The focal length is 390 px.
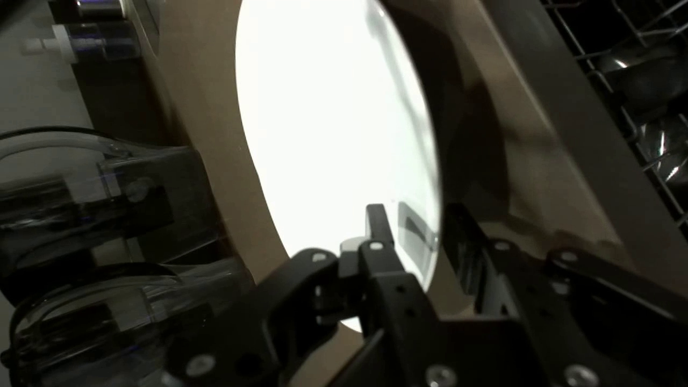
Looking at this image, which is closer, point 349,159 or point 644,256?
point 644,256

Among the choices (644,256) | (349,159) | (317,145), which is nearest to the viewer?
(644,256)

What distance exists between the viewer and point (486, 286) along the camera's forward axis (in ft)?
0.419

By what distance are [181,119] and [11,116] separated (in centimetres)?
31.0

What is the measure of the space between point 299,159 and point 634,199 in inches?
7.77

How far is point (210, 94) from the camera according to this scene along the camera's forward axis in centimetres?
44.4

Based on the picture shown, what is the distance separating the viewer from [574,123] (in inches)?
5.68

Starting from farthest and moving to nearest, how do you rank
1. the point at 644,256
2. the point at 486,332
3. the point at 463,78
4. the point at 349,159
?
the point at 349,159 > the point at 463,78 > the point at 644,256 > the point at 486,332

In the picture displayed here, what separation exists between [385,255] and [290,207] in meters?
0.190

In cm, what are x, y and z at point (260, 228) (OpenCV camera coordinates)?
(-9.4, 3.7, 43.4)

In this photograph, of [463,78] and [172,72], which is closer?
[463,78]

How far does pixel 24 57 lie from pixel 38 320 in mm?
505

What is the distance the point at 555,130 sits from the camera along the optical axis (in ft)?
0.455

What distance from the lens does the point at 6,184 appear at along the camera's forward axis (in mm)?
461

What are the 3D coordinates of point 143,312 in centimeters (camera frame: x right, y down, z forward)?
(-24.4, 14.2, 47.4)

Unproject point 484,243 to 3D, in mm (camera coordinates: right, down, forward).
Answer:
(47, 17, 134)

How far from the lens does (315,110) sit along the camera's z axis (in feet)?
0.802

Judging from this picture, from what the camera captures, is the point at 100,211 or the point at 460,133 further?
the point at 100,211

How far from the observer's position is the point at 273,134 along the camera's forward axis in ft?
0.963

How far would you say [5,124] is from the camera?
2.099 ft

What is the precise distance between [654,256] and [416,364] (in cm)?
11.3

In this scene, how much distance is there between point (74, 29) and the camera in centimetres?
63.3

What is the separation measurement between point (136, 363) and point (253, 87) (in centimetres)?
37.8
